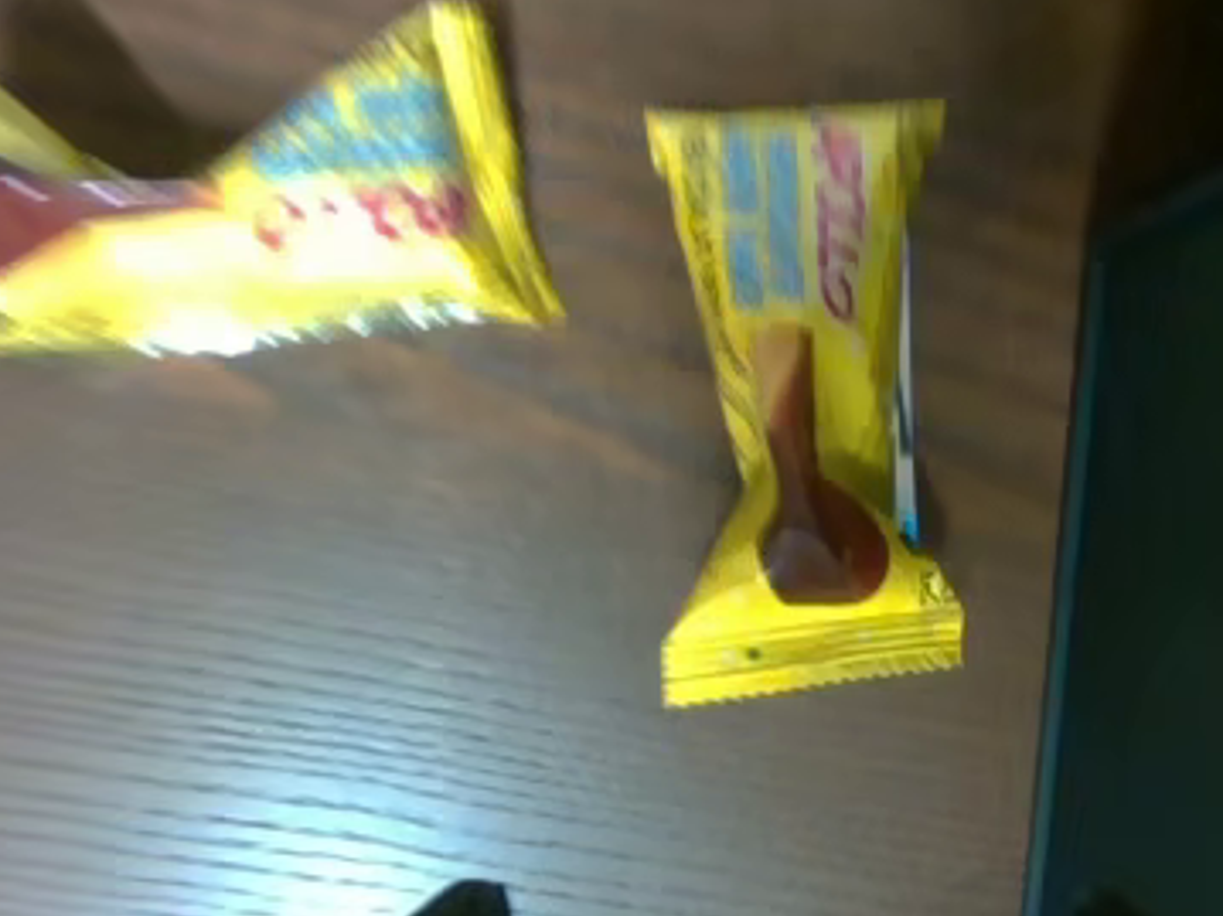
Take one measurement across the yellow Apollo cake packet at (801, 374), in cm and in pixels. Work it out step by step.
Physical span ≈ 10.4 cm
Endpoints: (790, 111), (814, 686)
Apparent span = √((814 − 790)² + (686 − 111)²) = 576 px
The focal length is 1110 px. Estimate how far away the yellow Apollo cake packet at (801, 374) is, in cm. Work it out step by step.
Depth = focal length × physical span / apparent span = 1110 × 10.4 / 576 = 20.0 cm
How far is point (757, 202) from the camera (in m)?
0.194
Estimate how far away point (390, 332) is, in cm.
20.9
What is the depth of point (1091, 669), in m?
0.214
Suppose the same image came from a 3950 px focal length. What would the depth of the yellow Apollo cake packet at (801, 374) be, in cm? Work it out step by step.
Depth = focal length × physical span / apparent span = 3950 × 10.4 / 576 = 71.3 cm
